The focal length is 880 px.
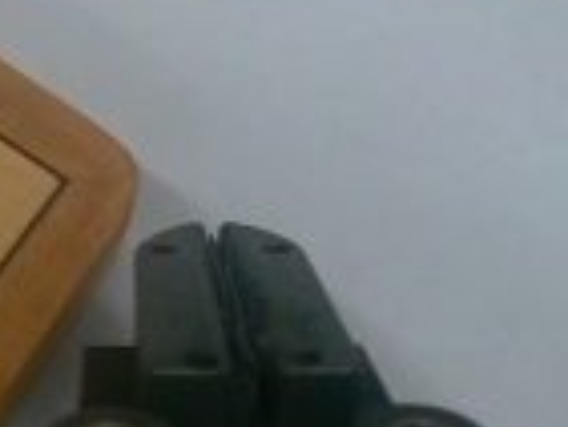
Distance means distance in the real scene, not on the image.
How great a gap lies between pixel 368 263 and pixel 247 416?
6.1 centimetres

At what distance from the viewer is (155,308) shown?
8.3cm

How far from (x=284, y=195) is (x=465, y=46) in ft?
0.14

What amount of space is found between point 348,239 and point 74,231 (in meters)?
0.05

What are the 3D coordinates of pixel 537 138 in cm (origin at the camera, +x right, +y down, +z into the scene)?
(4.0, -1.2, 15.2)

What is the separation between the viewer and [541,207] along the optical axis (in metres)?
0.15

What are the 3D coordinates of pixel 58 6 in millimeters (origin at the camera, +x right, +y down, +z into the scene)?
(-35, -32, 134)

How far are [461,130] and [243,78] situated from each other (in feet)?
0.12

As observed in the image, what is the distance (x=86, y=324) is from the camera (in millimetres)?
102

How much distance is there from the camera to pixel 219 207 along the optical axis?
13.0 cm

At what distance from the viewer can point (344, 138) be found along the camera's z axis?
0.14 metres

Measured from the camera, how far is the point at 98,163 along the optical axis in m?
0.10

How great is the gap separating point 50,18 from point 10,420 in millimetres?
67

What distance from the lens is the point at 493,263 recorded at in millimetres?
141

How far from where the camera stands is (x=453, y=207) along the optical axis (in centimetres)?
14.2

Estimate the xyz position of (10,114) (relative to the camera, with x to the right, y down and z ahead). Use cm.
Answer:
(-3.4, -1.2, 10.4)

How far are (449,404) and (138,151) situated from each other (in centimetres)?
5.8

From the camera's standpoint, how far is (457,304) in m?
0.14
